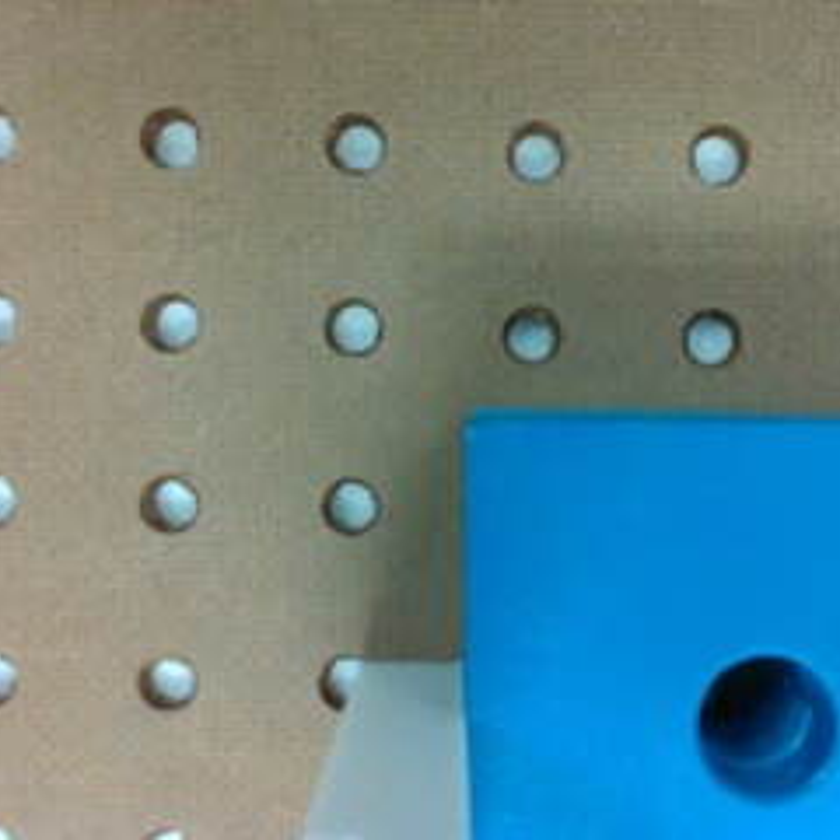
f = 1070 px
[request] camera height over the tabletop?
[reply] It's 0.151 m up.
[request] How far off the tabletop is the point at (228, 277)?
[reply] Its height is 0.000 m.
